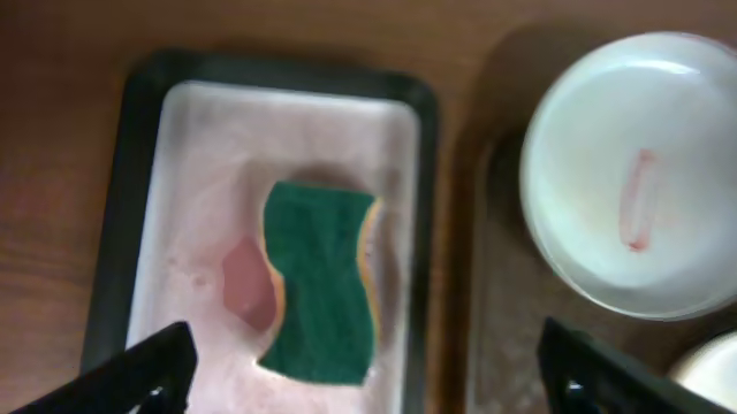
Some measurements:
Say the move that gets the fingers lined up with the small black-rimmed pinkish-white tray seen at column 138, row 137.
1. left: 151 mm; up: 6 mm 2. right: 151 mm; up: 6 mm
1. left: 151 mm; up: 6 mm
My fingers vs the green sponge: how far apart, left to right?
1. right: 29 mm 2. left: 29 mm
2. left: 29 mm
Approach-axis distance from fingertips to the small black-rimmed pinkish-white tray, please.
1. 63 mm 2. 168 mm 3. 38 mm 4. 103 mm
2. 168 mm
